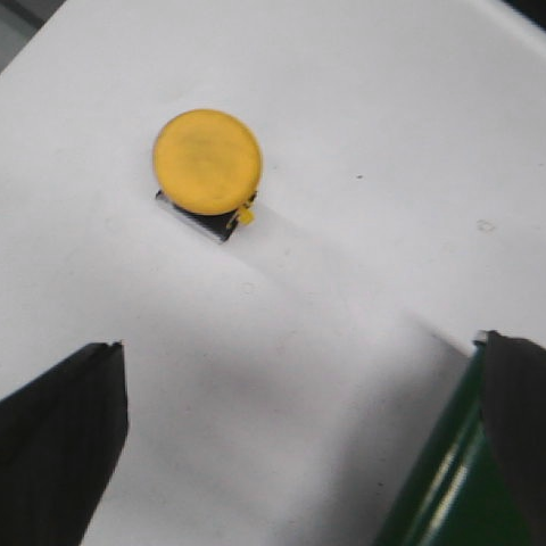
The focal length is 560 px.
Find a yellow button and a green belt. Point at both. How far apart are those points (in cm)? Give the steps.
Yellow button: pixel (209, 163), depth ≈ 19.4 cm
Green belt: pixel (452, 484), depth ≈ 19.6 cm
Difference across the image ≈ 13.9 cm
Depth difference = 19.6 - 19.4 = 0.2 cm
Total distance = √(difference across the image² + depth difference²) = √(13.9² + 0.2²) = 13.9 cm
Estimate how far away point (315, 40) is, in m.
0.29
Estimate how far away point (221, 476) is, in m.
0.25
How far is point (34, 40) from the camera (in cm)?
26.4
